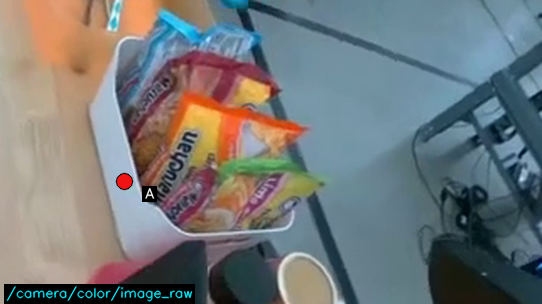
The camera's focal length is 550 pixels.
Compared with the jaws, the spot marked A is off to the left.
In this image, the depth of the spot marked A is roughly 45.5 centimeters.
